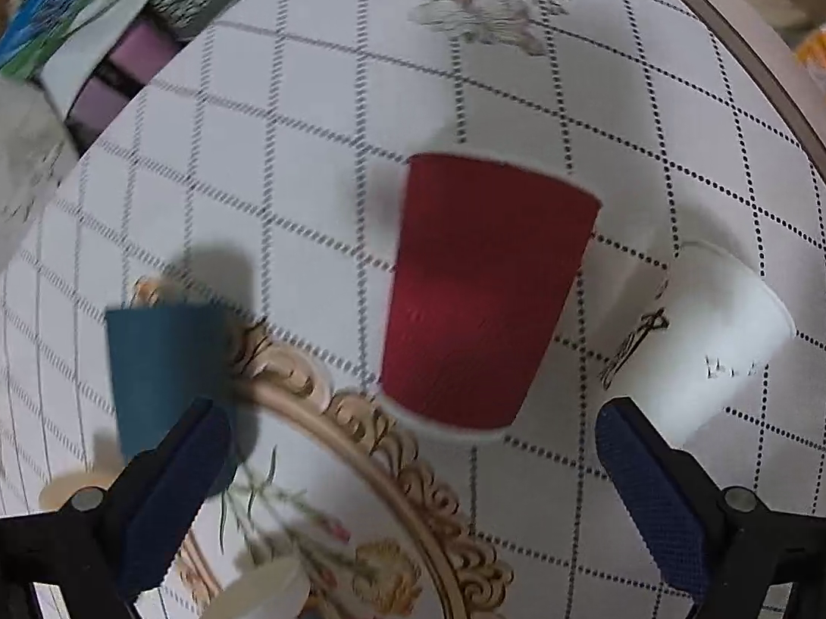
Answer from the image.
What's the distance to the white cup at (711, 343) from the camera position? Answer in cm. Use a full sentence.

The estimated depth of the white cup at (711, 343) from the camera is 15.8 cm.

Measure the width of the red cup at (483, 298) from the image. Answer in cm. Use a full sentence.

The red cup at (483, 298) has a width of 7.0 cm.

Which of the teal cup at (165, 366) and the red cup at (483, 298) is the camera farther from? Use a full sentence.

Of the teal cup at (165, 366) and the red cup at (483, 298), the one with the larger depth is the teal cup.

